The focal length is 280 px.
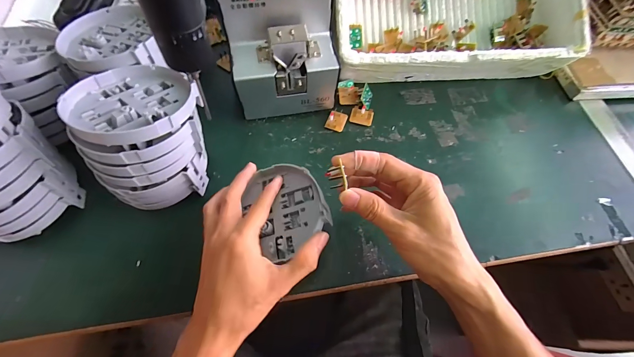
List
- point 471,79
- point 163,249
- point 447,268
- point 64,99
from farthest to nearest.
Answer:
point 471,79
point 163,249
point 64,99
point 447,268

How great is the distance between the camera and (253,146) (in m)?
0.365

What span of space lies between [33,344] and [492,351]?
1.879ft

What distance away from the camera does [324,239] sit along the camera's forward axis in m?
0.260

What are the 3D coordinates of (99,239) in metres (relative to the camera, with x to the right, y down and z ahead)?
(-0.264, 0.074, 0.343)

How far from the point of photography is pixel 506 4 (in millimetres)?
427

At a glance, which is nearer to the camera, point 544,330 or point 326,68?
point 326,68

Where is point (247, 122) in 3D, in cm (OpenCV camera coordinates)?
(-9.5, -7.6, 38.2)

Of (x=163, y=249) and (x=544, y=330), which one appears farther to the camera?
(x=544, y=330)

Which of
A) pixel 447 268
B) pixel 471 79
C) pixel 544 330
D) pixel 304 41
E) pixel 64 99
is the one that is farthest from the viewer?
pixel 544 330

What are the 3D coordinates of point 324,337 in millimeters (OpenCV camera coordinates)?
(12, 283, 501)

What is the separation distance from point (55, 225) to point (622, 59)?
2.629 ft

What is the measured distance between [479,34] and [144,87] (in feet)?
1.483

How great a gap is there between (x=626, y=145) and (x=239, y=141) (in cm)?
52.8

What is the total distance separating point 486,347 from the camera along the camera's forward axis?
0.248m

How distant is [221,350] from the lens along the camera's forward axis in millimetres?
227

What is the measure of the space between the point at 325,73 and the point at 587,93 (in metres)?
0.381

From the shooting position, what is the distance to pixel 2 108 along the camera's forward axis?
0.242 meters

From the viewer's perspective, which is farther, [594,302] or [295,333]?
[594,302]

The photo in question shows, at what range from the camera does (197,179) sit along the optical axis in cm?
31.0

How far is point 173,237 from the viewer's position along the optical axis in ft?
1.279

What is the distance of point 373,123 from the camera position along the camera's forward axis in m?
0.392

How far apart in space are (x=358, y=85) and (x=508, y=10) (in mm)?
259
